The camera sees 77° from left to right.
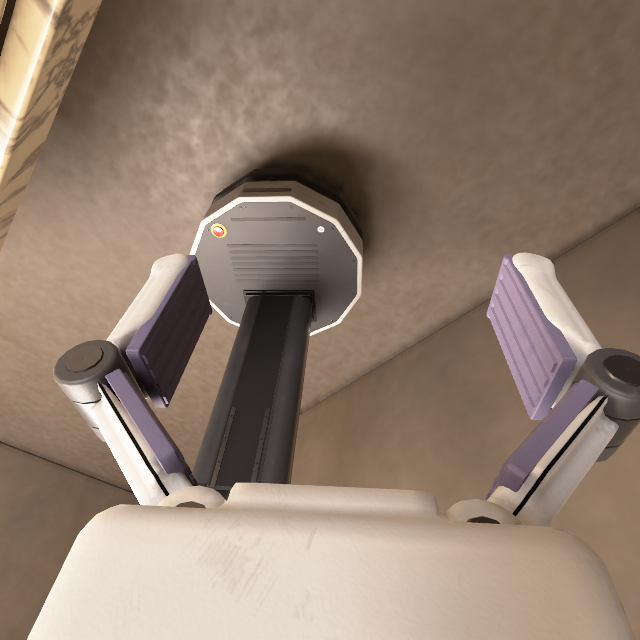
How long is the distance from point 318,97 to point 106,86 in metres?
0.628

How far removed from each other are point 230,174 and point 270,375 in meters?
0.709

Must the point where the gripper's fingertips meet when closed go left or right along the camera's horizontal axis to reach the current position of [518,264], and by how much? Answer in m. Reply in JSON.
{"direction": "right", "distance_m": 0.049}

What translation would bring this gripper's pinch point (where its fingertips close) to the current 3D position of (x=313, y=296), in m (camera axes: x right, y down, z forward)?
(-0.030, -0.065, 1.197)

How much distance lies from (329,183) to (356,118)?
21.7cm

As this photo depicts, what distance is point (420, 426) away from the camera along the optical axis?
1.506 m

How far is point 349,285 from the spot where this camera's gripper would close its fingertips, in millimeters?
1173

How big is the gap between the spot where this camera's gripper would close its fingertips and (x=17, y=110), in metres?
0.573

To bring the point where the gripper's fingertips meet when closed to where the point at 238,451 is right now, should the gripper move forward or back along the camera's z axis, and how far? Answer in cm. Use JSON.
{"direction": "forward", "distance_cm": 77.3}

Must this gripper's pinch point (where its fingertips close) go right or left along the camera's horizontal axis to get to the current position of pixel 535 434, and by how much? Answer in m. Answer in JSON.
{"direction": "right", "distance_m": 0.033}

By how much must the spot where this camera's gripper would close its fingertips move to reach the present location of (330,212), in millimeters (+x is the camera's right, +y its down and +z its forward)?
(22, -297, 1023)

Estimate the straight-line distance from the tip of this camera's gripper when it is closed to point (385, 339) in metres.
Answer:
1.699

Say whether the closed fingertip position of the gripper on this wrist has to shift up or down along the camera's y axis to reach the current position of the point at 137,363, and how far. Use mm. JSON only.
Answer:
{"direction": "down", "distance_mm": 23}

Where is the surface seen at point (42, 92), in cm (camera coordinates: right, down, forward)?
(-34.6, -28.3, 50.2)

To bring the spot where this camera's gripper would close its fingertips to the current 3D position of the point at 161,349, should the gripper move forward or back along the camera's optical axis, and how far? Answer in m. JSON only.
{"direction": "back", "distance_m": 0.026}

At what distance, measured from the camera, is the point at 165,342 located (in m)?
0.112

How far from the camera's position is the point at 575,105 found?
1139 mm

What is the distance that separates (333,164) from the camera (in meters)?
1.298

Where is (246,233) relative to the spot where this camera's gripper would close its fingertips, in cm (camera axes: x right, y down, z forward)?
(-22.7, -24.5, 106.4)

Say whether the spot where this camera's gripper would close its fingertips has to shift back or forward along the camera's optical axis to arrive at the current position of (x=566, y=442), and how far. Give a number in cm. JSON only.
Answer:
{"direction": "back", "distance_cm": 6.0}
